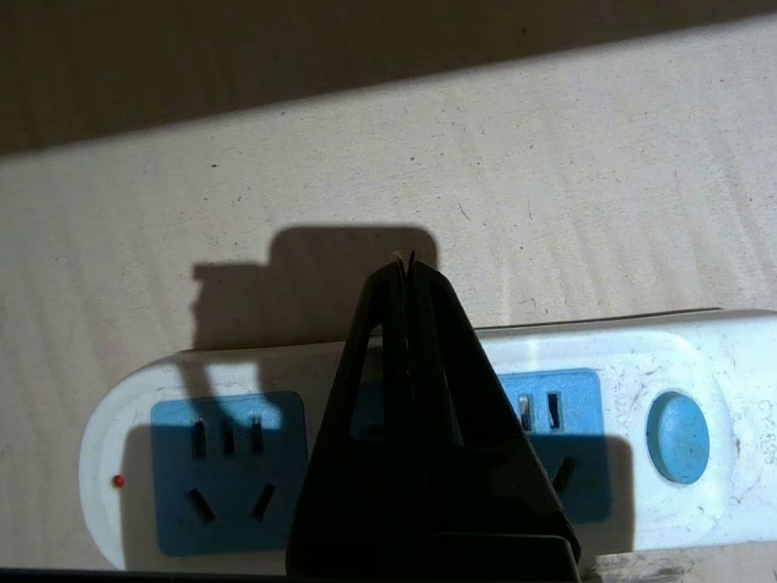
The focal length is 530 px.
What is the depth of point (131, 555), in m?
0.130
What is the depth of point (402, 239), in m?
0.147
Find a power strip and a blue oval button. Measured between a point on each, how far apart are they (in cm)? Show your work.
Power strip: at (730, 380), depth ≈ 12.1 cm
Blue oval button: at (677, 438), depth ≈ 11.9 cm
Gap in the image plane ≈ 1.9 cm
Depth gap = 12.1 - 11.9 = 0.2 cm
Straight-line distance = √(gap in the image plane² + depth gap²) = √(1.9² + 0.2²) = 1.9 cm
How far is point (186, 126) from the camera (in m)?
0.148
